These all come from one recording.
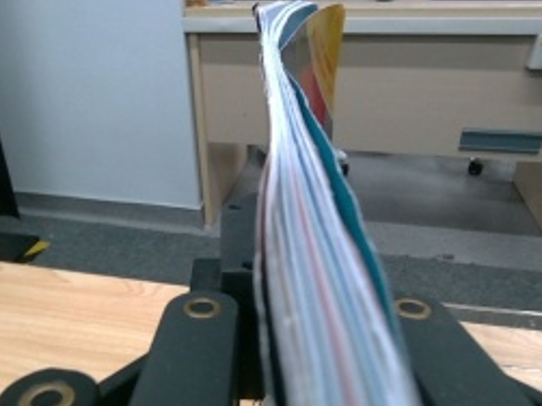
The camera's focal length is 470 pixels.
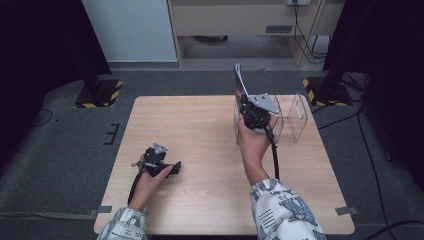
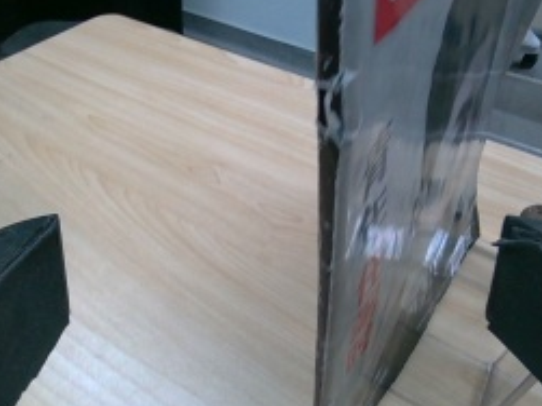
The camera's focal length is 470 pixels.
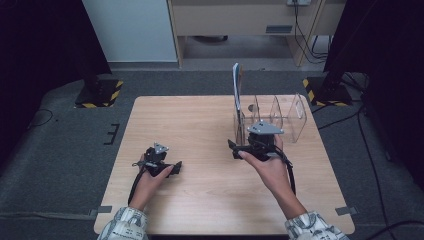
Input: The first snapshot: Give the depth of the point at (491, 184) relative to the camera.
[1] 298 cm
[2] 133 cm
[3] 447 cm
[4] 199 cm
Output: 4
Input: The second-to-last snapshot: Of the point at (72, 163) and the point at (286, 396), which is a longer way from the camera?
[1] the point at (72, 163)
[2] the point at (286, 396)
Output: 1
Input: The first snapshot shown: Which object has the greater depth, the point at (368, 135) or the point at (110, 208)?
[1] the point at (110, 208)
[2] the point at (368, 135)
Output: 1
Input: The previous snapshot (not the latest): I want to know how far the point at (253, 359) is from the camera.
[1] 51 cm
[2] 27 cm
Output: 2
